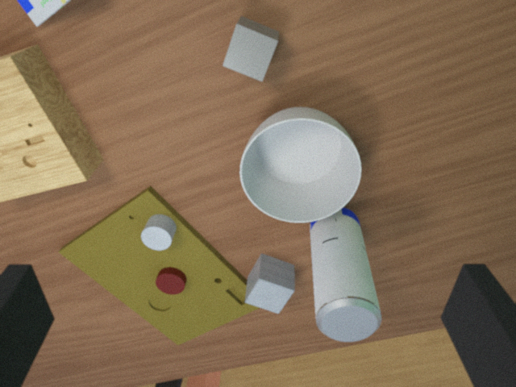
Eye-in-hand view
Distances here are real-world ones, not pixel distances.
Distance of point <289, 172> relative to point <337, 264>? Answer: About 0.107 m.
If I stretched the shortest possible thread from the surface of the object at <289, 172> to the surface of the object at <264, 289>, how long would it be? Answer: About 0.092 m.
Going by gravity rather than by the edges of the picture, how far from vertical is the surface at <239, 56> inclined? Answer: About 90°.
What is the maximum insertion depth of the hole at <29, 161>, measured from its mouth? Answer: About 0.005 m.
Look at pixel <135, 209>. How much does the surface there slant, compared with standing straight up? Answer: About 90°.
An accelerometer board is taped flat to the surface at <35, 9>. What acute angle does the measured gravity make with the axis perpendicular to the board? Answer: About 25°.
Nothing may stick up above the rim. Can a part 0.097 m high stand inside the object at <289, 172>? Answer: No.
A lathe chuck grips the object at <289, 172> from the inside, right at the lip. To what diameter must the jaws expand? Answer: About 0.101 m.
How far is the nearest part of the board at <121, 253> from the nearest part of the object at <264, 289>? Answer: About 0.005 m.
